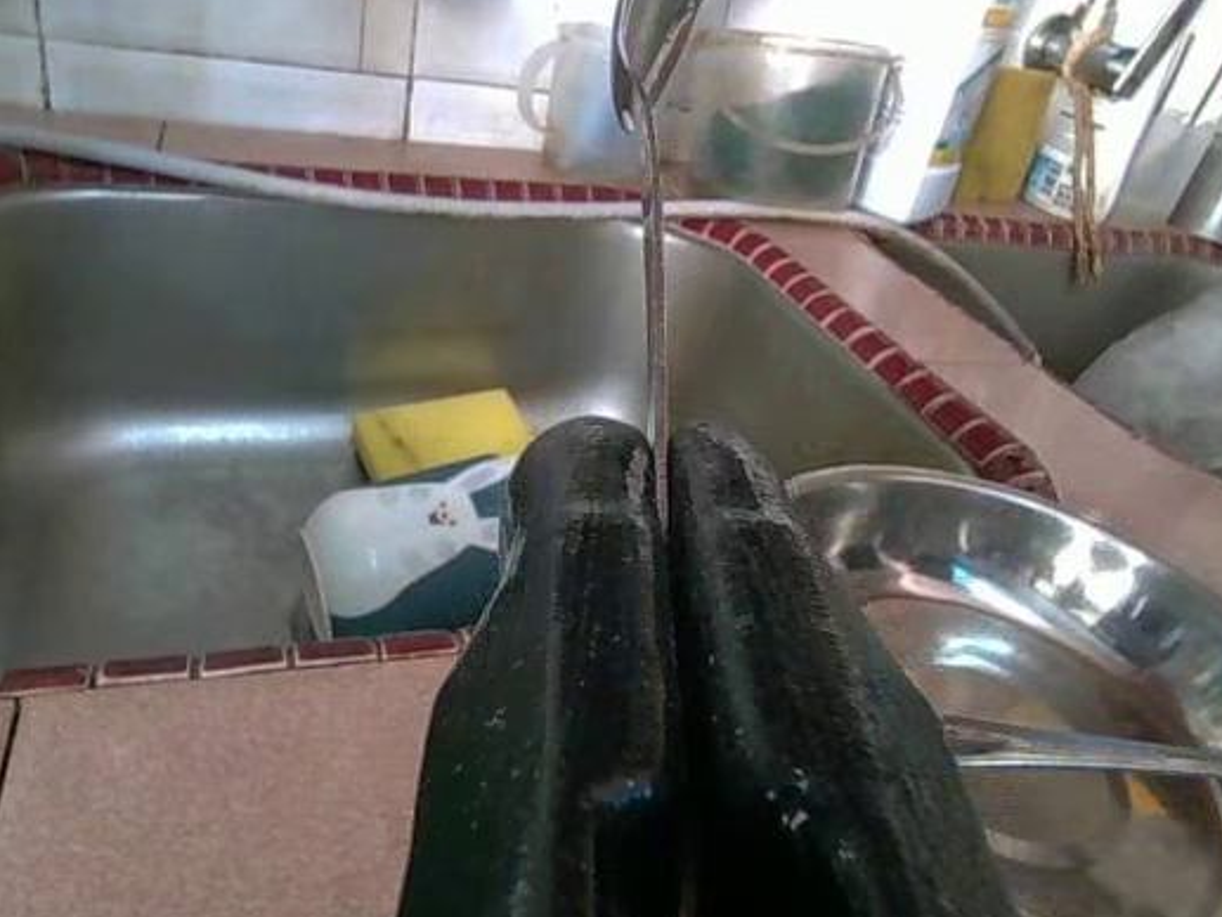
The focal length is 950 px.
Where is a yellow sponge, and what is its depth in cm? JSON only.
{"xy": [410, 438], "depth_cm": 51.0}
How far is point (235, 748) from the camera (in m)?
0.18
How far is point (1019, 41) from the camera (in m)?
0.67
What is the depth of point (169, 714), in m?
0.19
